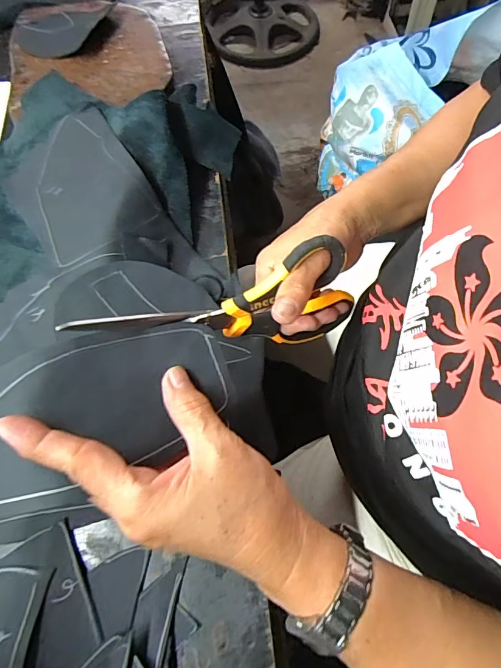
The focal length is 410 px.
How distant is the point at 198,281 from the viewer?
359 mm

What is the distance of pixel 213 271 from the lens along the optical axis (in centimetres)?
37.6

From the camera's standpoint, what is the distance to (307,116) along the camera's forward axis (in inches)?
54.71

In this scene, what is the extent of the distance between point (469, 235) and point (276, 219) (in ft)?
3.099

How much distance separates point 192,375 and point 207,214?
191mm

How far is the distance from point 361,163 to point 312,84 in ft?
3.744

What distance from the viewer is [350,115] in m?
0.529

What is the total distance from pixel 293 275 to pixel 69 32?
1.543 feet

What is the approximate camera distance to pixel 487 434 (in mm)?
178

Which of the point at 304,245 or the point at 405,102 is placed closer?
the point at 304,245

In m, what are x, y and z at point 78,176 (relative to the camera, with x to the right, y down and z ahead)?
(-0.158, -0.153, 0.395)

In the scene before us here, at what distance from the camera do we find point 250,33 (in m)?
1.522

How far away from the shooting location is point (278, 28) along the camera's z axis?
1489 millimetres

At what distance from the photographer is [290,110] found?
1413 millimetres

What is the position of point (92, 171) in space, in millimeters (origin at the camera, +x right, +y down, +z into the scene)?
(-143, -155, 388)

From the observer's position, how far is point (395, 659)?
22.9 cm

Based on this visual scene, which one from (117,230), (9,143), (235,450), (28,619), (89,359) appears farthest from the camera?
(9,143)

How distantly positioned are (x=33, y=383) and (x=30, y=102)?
1.158 ft

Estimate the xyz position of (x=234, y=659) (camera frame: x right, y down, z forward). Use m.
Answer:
(-0.005, 0.192, 0.285)

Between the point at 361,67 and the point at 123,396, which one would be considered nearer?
the point at 123,396

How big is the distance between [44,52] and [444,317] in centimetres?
55.0

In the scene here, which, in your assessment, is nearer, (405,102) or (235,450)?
(235,450)

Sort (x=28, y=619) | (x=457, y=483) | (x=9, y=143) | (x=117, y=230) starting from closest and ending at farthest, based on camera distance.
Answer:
(x=457, y=483), (x=28, y=619), (x=117, y=230), (x=9, y=143)
